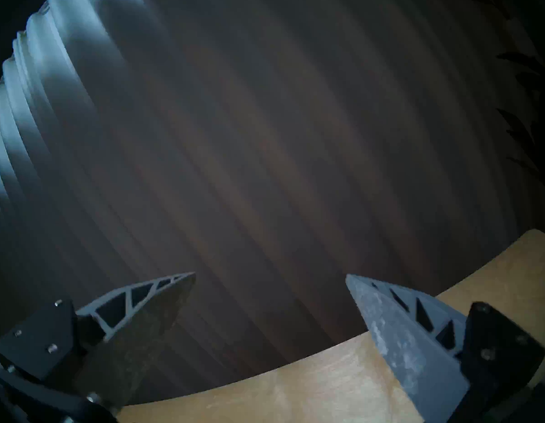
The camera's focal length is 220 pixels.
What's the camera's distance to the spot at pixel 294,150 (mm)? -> 767 mm
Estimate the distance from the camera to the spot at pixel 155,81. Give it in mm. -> 775 mm
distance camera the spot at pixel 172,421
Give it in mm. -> 406 mm
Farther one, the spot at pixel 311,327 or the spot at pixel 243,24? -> the spot at pixel 311,327
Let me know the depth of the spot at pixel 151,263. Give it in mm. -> 999 mm
